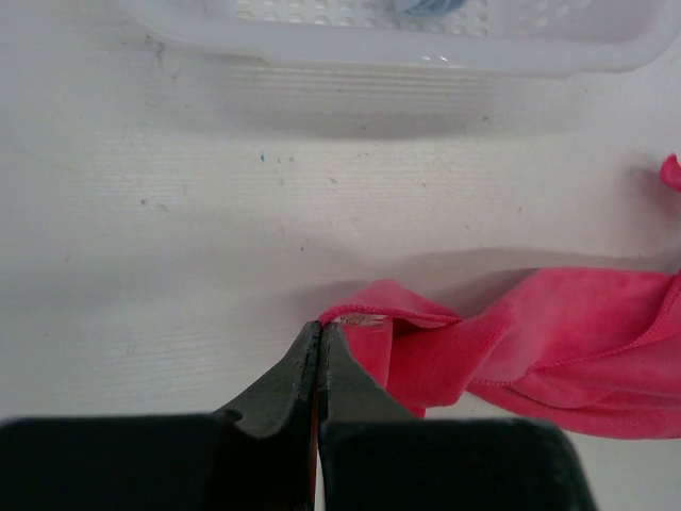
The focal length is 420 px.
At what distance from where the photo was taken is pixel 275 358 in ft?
0.906

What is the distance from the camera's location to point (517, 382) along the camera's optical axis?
288mm

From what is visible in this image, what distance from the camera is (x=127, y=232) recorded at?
25.1 centimetres

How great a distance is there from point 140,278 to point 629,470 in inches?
16.24

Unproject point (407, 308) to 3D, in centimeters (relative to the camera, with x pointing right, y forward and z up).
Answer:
(3.6, 25.3, -3.0)

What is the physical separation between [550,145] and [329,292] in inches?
7.73

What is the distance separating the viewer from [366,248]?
28.3 centimetres

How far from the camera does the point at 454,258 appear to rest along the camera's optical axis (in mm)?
297

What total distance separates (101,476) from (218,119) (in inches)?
10.07

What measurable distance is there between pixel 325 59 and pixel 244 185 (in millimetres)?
116

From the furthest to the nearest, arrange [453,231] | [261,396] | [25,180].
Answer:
[453,231] → [25,180] → [261,396]

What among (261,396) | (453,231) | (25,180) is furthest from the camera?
(453,231)

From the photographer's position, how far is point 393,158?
0.924 ft

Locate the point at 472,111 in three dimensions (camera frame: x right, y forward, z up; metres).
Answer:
(0.088, 0.291, 0.104)

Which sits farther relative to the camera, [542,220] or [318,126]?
[542,220]

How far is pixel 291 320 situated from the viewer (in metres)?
0.276

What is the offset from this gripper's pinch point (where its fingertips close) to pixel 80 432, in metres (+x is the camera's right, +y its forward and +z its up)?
(-0.013, -0.116, 0.011)

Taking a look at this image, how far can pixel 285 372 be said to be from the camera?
97 millimetres

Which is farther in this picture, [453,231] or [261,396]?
[453,231]

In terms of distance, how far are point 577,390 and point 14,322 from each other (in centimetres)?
37.3

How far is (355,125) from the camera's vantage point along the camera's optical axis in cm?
27.4

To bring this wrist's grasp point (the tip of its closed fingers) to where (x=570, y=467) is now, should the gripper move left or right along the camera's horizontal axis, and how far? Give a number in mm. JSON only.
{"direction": "right", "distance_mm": 25}

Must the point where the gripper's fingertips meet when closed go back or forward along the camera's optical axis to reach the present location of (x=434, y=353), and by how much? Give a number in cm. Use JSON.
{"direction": "forward", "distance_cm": 10.3}

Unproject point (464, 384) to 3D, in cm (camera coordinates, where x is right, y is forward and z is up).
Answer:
(6.8, 24.2, -7.3)

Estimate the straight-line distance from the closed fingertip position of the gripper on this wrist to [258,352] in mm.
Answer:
140

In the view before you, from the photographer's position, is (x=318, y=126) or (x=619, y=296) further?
(x=619, y=296)

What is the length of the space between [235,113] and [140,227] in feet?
0.300
